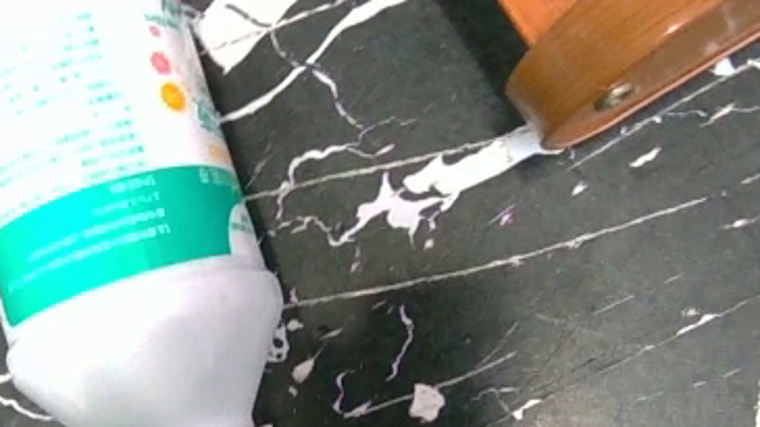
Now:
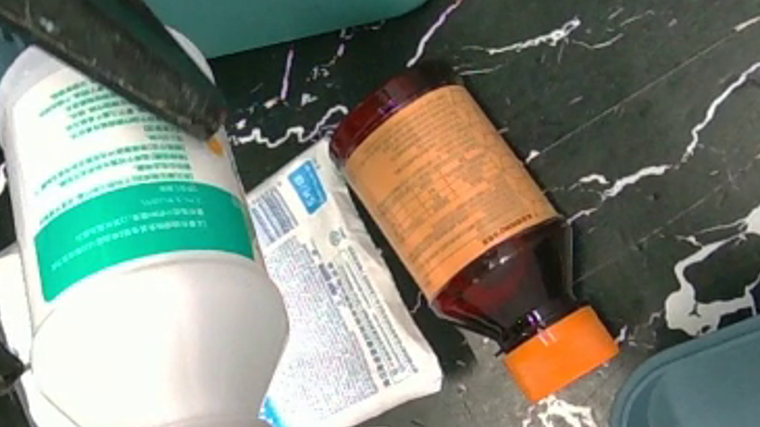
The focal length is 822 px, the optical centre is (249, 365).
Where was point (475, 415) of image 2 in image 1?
out of view
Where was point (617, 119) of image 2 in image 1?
out of view
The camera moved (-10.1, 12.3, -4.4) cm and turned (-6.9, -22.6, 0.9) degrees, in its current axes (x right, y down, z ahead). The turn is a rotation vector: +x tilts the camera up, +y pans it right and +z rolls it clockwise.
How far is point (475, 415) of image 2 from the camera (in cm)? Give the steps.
Same point in image 1: out of view, so can't triangulate
Depth ≈ 27.2 cm
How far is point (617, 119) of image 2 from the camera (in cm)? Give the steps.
Same point in image 1: out of view, so can't triangulate
Depth ≈ 23.6 cm
